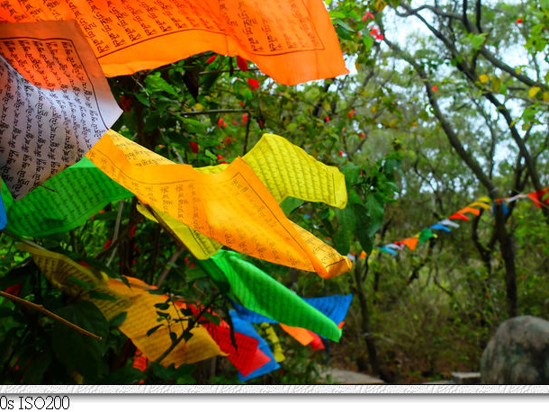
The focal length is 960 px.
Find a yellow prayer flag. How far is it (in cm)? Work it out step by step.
Location: (218, 204)
Edges: (94, 147), (349, 267)
Span in pixels = √((349 − 94)² + (267 − 147)²) = 282 px
True span ≈ 26.5 cm
Distance from the camera = focal length × true span ÷ span in pixels = 960 × 26.5 ÷ 282 = 90.2 cm
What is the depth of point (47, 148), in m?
0.838
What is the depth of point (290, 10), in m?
0.897
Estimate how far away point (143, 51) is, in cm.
89.2
